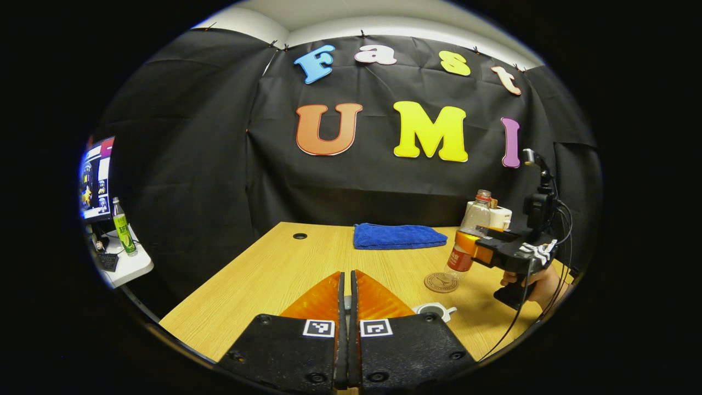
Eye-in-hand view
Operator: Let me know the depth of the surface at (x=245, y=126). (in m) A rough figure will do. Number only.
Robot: 0.69
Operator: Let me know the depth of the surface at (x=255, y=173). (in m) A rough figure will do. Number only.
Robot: 0.76
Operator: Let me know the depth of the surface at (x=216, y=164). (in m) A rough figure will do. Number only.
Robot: 0.59
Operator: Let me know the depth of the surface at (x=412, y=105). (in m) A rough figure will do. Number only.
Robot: 0.65
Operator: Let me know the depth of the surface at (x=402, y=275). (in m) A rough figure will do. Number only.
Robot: 0.40
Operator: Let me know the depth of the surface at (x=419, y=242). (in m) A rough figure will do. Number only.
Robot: 0.55
